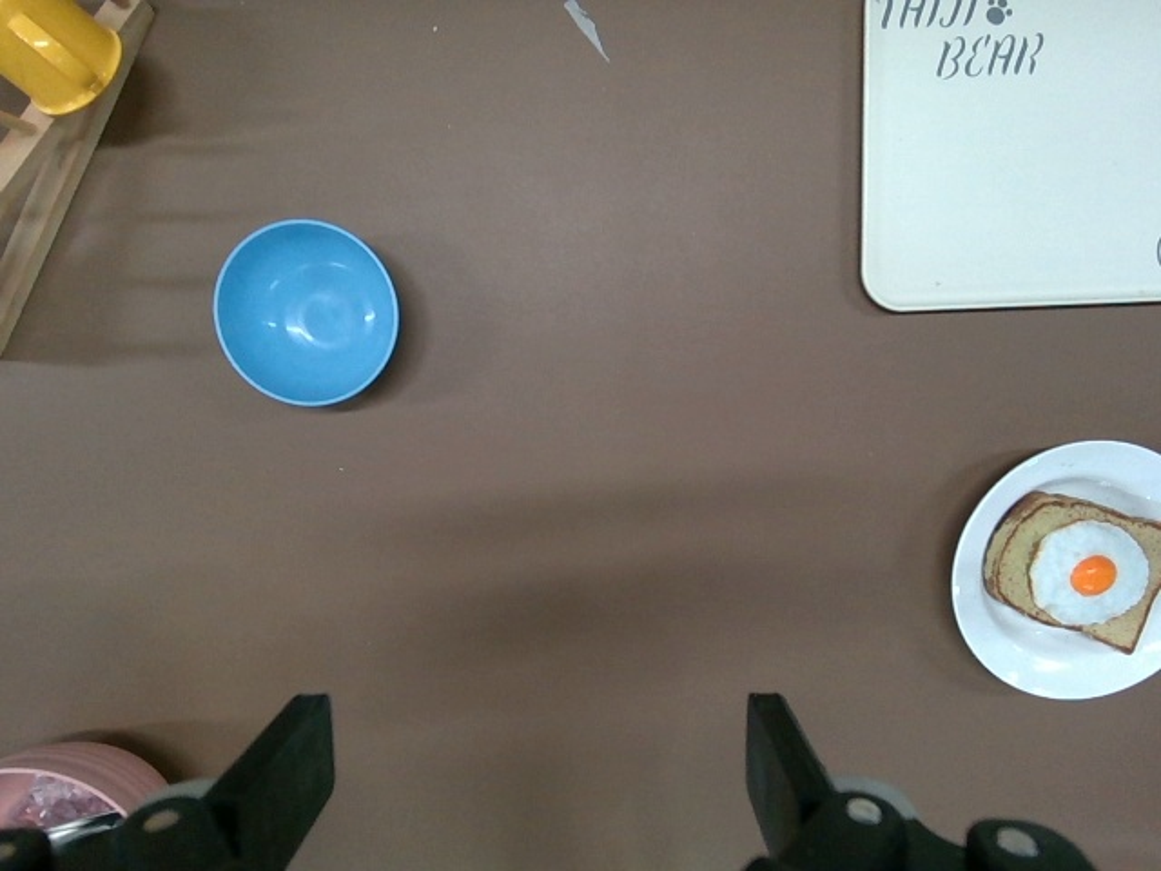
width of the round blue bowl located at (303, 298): 13.1 cm
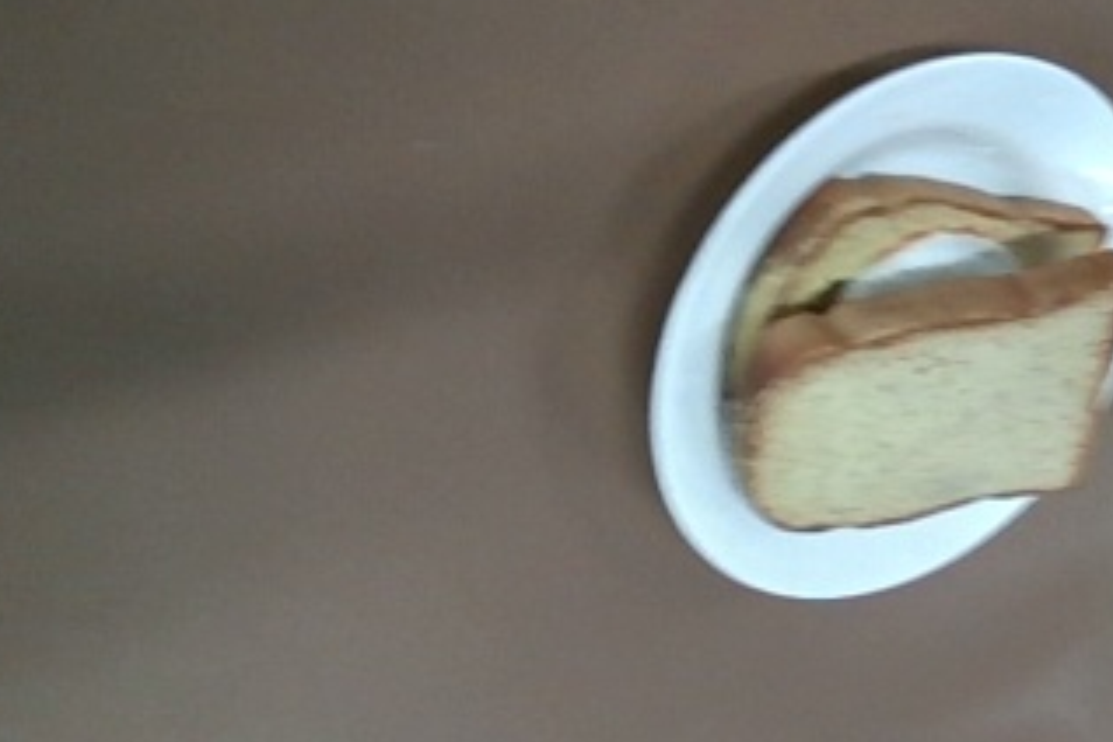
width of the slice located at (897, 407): 13.7 cm
